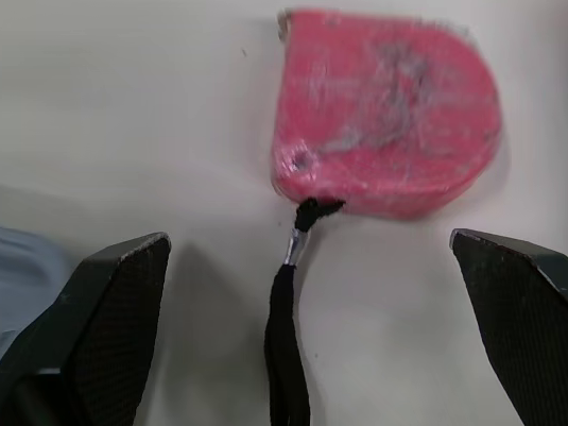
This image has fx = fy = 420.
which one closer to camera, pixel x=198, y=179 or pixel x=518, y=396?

pixel x=518, y=396

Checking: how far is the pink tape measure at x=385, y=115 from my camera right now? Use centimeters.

10.6 centimetres

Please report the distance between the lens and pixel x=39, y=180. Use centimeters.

11.1 centimetres

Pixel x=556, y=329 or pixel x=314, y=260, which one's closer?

pixel x=556, y=329

